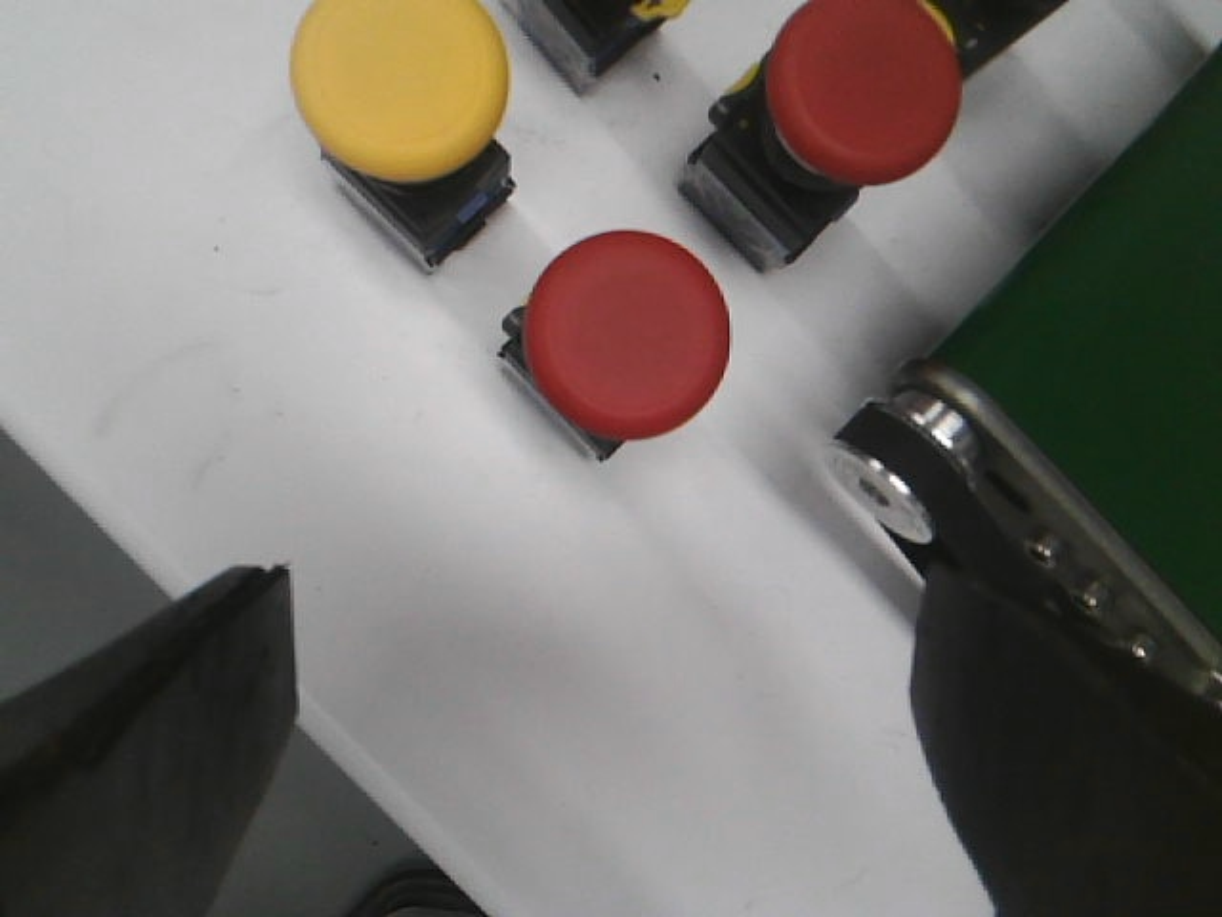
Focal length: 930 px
Q1. Which word wrongly describes where the red button at pixel x=625, y=333 is relative to the yellow button at pixel x=401, y=81, right or left?
A1. left

Q2. Viewing this photo the right way up, on which side of the yellow button at pixel x=401, y=81 does the red button at pixel x=625, y=333 appear: left or right?
A2. right

